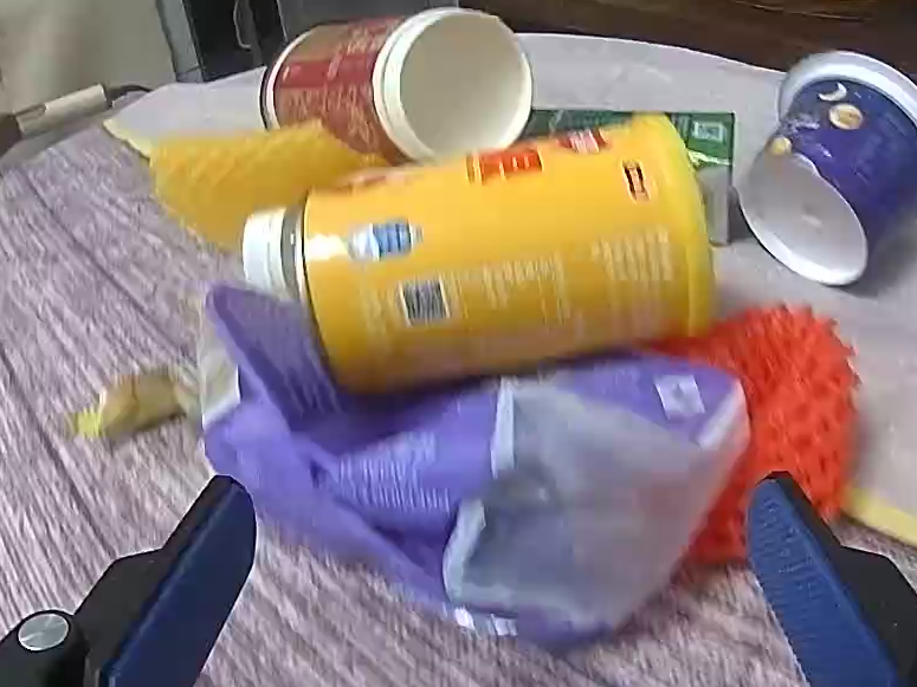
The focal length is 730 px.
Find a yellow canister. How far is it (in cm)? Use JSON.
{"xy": [555, 246], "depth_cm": 19.1}
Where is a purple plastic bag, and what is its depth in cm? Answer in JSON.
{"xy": [542, 503], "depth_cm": 15.9}
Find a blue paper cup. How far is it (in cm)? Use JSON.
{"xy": [857, 161], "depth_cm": 25.1}
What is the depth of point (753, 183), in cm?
28.7
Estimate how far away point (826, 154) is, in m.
0.253
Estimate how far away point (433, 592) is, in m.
0.167
